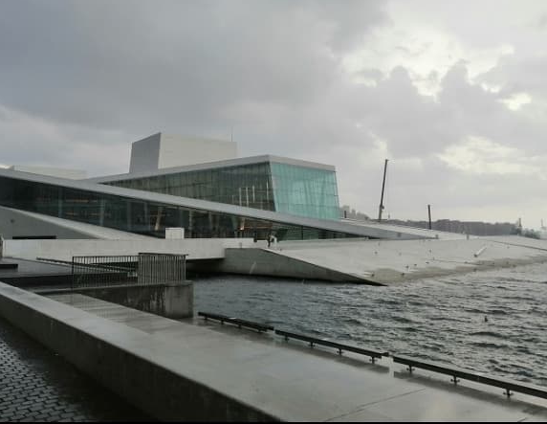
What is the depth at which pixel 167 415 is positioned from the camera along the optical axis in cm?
389

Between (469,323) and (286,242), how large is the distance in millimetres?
24081

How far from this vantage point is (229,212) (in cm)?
3934

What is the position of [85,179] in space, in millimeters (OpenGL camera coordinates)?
(-24664, 4256, -60325)

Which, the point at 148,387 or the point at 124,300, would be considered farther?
the point at 124,300

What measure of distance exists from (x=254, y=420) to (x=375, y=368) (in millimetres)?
4904

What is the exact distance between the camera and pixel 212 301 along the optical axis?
63.2ft

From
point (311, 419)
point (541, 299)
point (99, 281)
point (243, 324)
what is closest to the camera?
point (311, 419)

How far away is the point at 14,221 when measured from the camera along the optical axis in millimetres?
34966

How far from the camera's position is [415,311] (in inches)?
641

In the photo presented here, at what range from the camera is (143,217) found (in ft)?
124

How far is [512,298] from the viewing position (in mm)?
19332

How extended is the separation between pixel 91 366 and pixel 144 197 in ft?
110

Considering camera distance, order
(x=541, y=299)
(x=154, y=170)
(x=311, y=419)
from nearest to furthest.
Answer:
(x=311, y=419)
(x=541, y=299)
(x=154, y=170)

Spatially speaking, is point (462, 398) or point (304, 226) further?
point (304, 226)

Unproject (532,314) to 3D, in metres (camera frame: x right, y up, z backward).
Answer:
(8.30, -3.28, -15.84)

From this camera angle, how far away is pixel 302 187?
47.5 metres

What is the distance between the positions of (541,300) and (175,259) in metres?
14.1

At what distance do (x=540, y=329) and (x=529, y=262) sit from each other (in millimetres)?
27854

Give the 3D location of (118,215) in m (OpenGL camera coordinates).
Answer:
(-12.48, -0.31, -37.15)

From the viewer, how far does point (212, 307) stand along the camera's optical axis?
1735 cm

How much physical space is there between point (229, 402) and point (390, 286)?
21007 mm

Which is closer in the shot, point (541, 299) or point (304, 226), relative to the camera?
point (541, 299)
